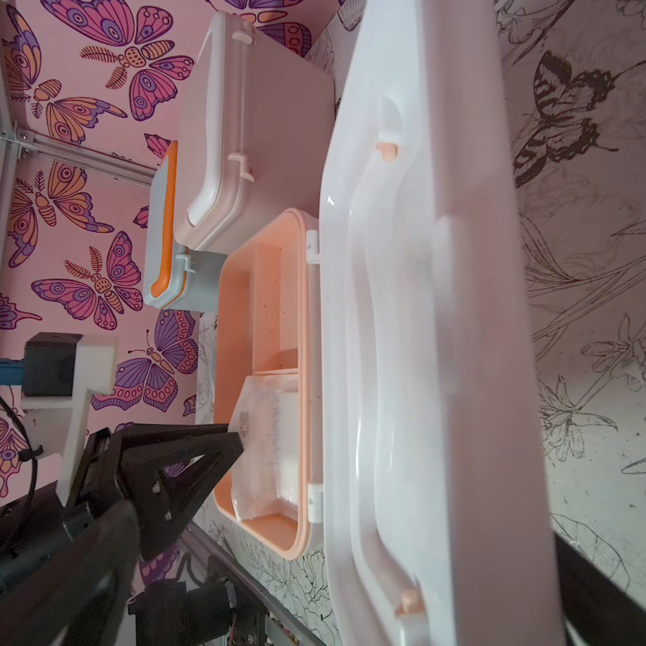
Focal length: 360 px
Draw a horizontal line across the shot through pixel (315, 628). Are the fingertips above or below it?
above

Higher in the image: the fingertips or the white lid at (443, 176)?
the white lid at (443, 176)

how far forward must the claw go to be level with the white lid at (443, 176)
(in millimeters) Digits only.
9

